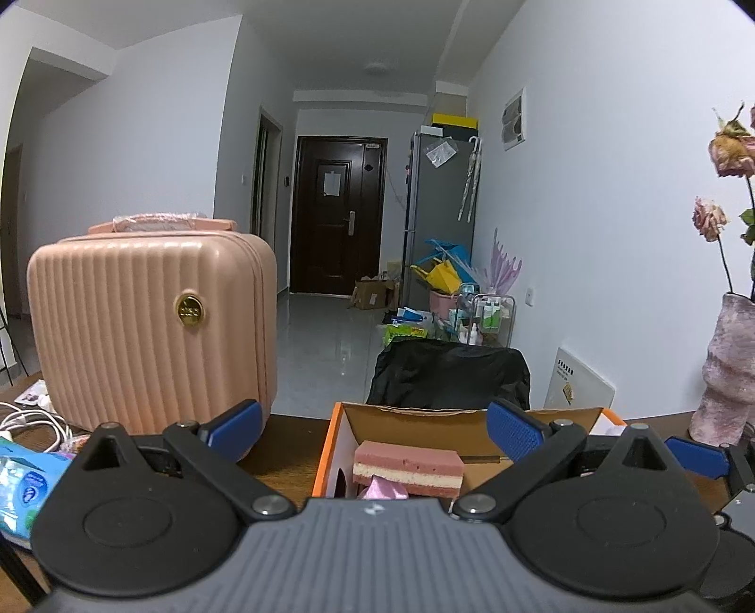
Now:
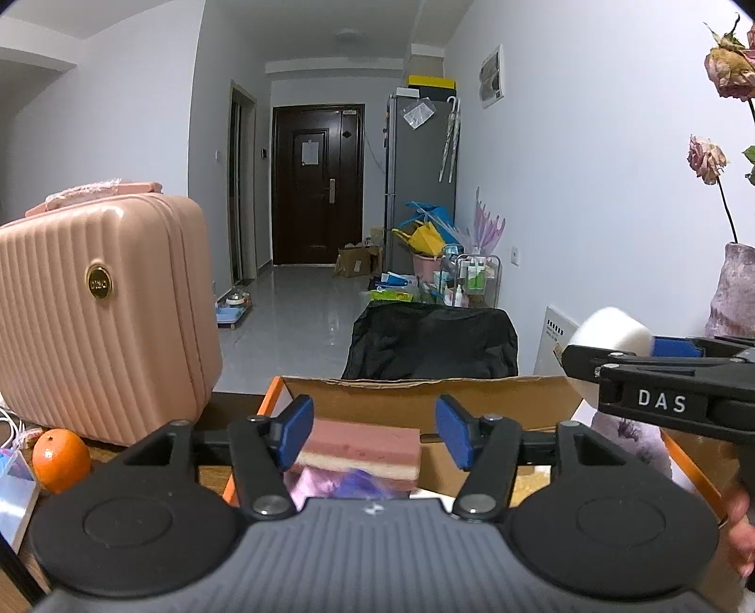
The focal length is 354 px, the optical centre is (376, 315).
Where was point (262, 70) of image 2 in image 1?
[290, 98]
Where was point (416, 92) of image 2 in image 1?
[440, 131]
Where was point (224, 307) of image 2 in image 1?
hidden
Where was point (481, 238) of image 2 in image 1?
[497, 278]
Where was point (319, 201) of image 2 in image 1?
[338, 232]
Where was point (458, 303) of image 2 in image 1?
[472, 341]
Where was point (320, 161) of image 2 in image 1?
[341, 192]
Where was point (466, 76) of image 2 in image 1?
[489, 117]
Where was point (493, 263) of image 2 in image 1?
[508, 303]
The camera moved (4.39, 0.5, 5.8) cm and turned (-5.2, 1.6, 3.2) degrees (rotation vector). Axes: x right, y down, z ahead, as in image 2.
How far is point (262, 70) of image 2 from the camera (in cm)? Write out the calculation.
In image 1: (290, 98)
Lens distortion: too large to triangulate
Estimated depth ~ 331.5 cm
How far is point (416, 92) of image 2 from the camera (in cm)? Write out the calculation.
In image 1: (440, 131)
Lens distortion: too large to triangulate
Estimated depth ~ 237.8 cm
